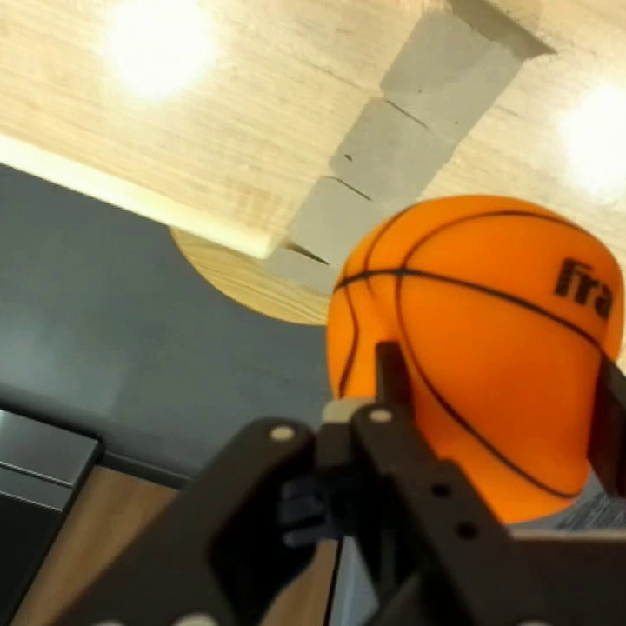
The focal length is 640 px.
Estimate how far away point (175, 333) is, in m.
1.87
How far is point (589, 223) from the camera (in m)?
0.31
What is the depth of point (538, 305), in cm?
15.3
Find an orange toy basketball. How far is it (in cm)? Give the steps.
Position in the image: (481, 281)
Endpoints: (363, 240), (591, 411)
Size in the image = √((591 - 363)² + (411 - 240)²) = 285 px
Physical size ≈ 7.1 cm
Depth = focal length · physical size / size in the image = 640 · 7.1 / 285 = 15.9 cm
